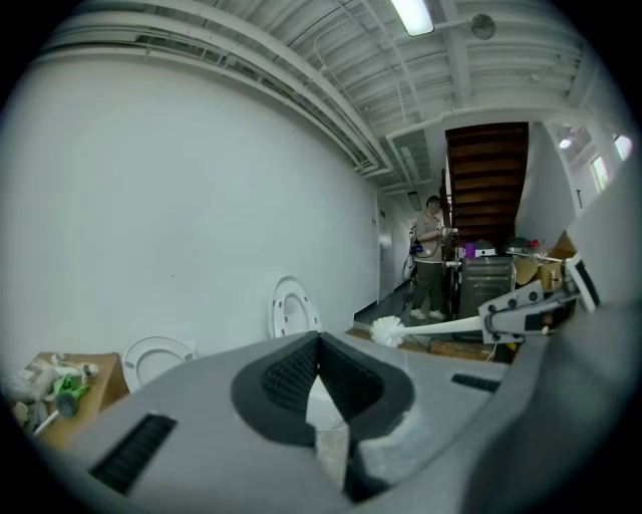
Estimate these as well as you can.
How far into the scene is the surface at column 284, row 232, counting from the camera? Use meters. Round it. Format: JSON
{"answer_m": 1.17}
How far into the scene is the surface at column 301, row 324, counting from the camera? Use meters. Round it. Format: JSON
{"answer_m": 1.10}
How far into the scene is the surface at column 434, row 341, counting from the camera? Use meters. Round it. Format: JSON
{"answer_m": 1.25}
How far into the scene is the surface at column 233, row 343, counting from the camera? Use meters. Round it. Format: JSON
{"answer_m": 0.83}
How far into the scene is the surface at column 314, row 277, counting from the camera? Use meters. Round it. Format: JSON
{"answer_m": 1.41}
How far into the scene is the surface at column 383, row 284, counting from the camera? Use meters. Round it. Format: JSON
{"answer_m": 2.93}
